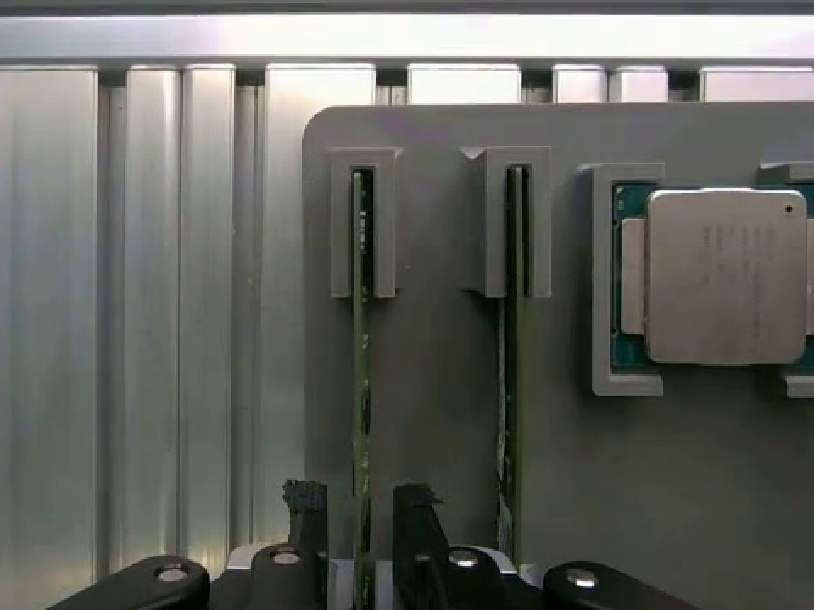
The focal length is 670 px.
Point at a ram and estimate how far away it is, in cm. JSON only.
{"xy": [362, 349], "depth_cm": 16.2}
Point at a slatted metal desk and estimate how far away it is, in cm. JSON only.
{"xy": [41, 349], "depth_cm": 19.2}
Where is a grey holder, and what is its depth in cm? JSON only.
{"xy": [446, 426], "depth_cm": 17.8}
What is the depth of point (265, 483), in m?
0.19
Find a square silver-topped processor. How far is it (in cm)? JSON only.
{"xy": [728, 278], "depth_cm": 16.1}
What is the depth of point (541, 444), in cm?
17.6
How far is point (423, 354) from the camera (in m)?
0.18
